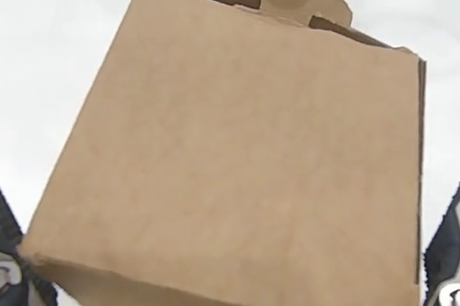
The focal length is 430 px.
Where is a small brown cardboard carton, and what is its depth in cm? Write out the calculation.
Position in the image: (244, 170)
Edge pixels: (76, 120), (421, 202)
Size in the image = √((421 − 76)² + (202 − 120)²) = 355 px
Physical size ≈ 8.0 cm
Distance from the camera = focal length × physical size ÷ size in the image = 430 × 8.0 ÷ 355 = 9.7 cm
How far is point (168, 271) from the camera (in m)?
0.08
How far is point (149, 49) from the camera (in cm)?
10.8
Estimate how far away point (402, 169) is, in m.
0.10
